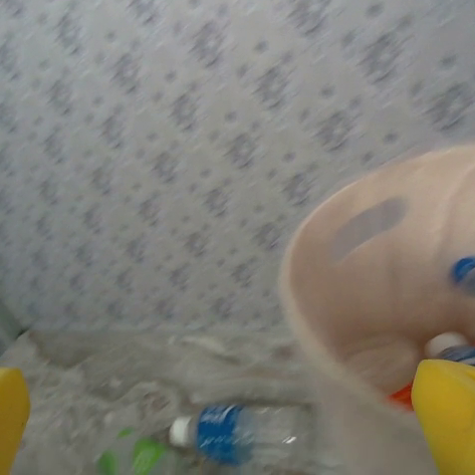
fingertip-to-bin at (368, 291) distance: 273 millimetres
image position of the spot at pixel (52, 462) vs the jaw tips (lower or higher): lower
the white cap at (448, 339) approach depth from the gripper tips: 180 millimetres
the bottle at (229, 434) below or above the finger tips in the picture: below
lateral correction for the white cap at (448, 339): right
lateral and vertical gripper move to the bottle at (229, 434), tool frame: right: 14 millimetres, down: 310 millimetres
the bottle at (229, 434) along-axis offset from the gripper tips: 225 millimetres
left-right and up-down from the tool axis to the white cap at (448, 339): right: 189 millimetres, down: 141 millimetres
